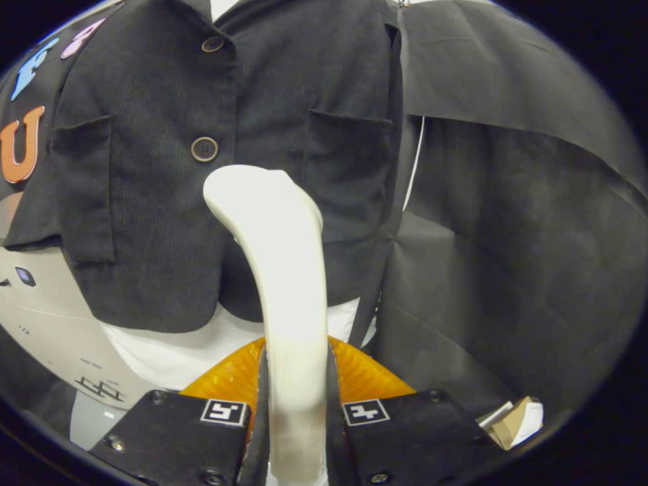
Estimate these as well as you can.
1. how far behind the white undergarment at 167,355, depth-wise, is the point at 478,235 (cm)? Just the number.
39.2
2. Quick sanity check: the dark charcoal ribbed-fabric jacket at 152,194 more than 30 cm out from the camera?
No
3. Checking: how far is the point at 314,77 from the white undergarment at 167,355 (cm)? Just the number.
40.5
4. Could you estimate how far the point at 359,197 is from the camera (cm)? Just the number.
25.1
